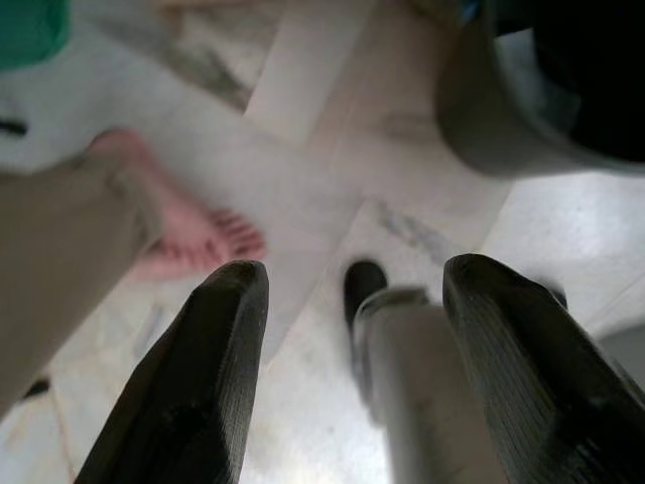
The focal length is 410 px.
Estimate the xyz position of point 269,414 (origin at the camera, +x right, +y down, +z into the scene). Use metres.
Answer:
(-0.092, 0.273, 0.640)

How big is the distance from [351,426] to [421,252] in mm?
293

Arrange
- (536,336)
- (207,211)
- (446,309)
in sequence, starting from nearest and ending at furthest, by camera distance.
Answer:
(536,336)
(446,309)
(207,211)

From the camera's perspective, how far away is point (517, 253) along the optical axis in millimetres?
633

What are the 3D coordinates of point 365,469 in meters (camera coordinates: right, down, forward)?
(0.059, 0.360, 0.641)

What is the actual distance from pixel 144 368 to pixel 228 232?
23.34 inches

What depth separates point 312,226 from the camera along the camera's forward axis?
2.114 ft

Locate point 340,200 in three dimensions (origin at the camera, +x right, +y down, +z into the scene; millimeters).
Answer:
(19, -64, 643)

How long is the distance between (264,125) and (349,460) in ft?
1.79

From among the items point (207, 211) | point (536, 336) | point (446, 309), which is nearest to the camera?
point (536, 336)

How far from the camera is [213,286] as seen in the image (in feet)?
0.26

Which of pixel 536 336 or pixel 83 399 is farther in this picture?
pixel 83 399

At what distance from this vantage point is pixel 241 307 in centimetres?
7.4

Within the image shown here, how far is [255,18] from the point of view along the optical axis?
63.9 cm

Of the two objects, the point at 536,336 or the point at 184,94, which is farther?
the point at 184,94

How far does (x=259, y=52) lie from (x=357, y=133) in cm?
20.1

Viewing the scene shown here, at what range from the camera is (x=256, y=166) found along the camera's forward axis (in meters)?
0.65

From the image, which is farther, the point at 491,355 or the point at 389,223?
the point at 389,223

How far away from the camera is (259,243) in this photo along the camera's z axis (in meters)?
0.65

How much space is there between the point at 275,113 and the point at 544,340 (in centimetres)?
63.1

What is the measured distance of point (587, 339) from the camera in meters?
0.06

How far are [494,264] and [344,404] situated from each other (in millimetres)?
603

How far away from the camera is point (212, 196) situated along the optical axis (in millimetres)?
650
